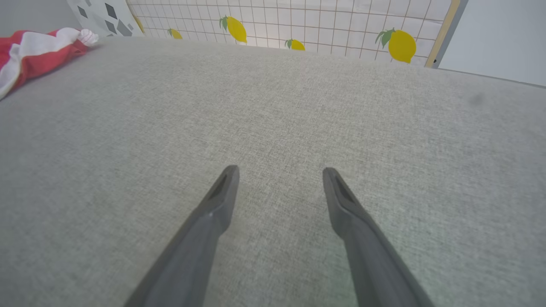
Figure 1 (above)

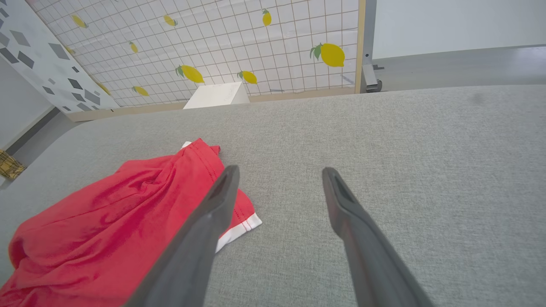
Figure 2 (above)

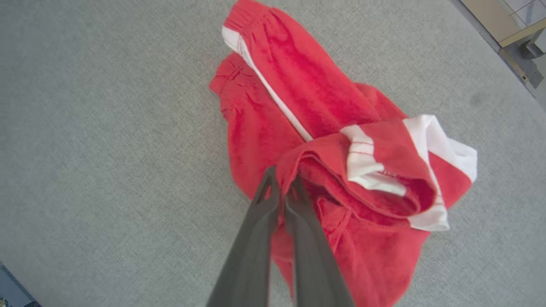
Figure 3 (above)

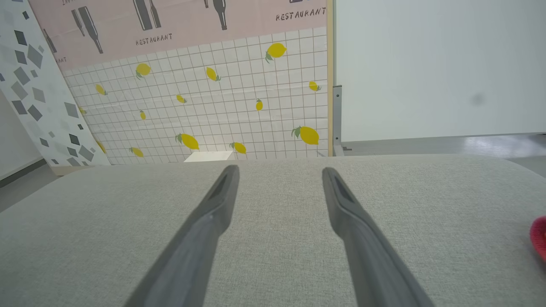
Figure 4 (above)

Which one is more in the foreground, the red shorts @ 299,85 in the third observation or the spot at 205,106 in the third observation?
the red shorts @ 299,85 in the third observation
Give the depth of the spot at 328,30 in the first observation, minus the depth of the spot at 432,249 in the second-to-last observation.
51.2 cm
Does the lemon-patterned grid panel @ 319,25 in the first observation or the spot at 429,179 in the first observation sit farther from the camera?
the lemon-patterned grid panel @ 319,25 in the first observation
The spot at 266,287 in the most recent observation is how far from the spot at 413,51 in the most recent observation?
104.0 cm
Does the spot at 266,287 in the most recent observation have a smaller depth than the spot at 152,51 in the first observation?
yes
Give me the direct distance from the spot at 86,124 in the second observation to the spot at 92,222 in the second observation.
43.2 cm
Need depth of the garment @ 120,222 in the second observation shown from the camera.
21.3 cm
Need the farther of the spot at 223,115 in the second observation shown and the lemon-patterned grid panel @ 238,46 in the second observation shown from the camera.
the lemon-patterned grid panel @ 238,46 in the second observation shown
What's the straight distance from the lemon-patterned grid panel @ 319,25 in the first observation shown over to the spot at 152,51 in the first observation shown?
56.3 cm
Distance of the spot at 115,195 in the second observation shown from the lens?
22.4 cm
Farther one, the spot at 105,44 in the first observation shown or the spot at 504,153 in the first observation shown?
the spot at 105,44 in the first observation shown
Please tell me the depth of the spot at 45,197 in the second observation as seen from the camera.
32.5 cm
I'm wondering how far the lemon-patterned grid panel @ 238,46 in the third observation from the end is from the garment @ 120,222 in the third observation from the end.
72.8 cm
